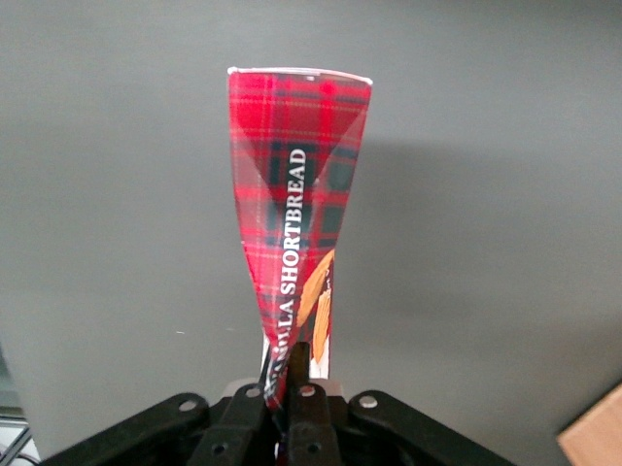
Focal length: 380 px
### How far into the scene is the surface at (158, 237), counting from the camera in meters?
Depth: 0.542 m.

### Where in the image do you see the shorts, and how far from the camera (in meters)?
I can't tell, because I don't see any shorts.

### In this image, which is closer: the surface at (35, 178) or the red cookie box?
Going with the red cookie box.

